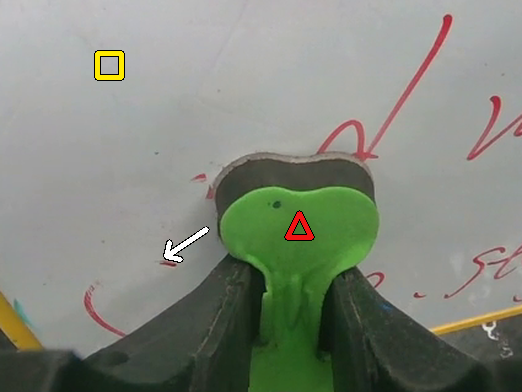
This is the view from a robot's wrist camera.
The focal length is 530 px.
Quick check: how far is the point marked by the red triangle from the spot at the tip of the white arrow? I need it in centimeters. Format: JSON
{"answer_cm": 4.1}
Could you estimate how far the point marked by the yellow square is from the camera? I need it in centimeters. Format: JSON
{"answer_cm": 10.2}
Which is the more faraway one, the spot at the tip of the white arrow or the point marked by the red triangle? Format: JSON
{"answer": "spot at the tip of the white arrow"}
